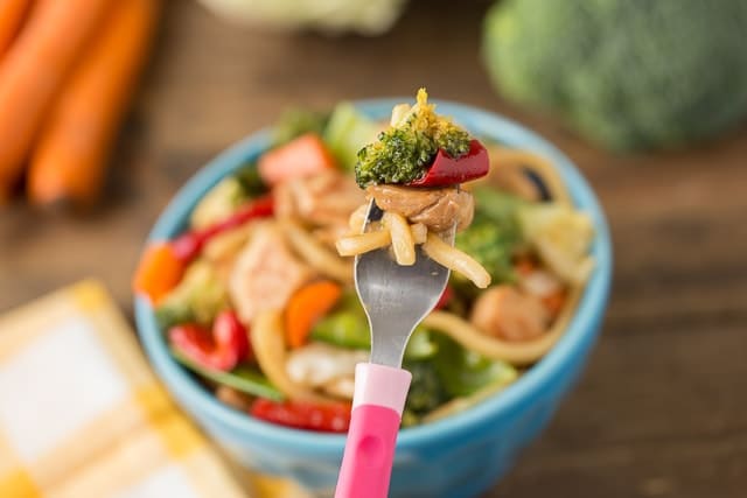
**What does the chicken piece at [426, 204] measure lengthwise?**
Best guess, 2.4 cm.

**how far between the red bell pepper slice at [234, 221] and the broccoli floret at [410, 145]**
approx 16.1 cm

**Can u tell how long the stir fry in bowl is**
I make the stir fry in bowl about 14.1 cm.

